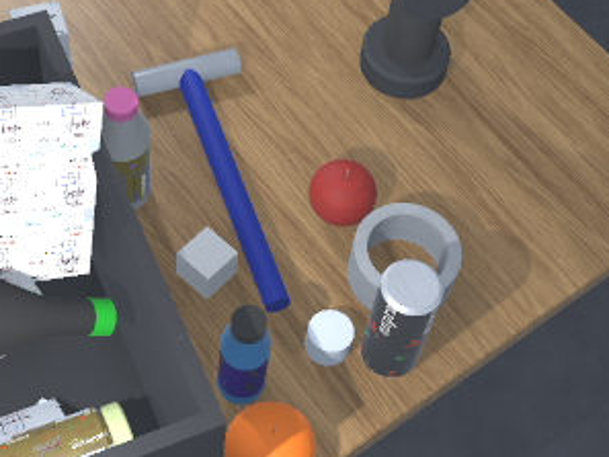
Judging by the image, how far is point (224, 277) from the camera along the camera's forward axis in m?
1.187

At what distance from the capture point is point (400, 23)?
1259mm

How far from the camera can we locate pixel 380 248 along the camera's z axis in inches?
48.62

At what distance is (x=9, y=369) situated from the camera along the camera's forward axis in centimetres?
113.1

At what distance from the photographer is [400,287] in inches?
41.82

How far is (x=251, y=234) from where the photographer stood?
1200mm

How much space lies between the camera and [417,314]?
3.462 ft

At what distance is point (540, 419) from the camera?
6.418ft

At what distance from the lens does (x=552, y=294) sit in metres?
1.228
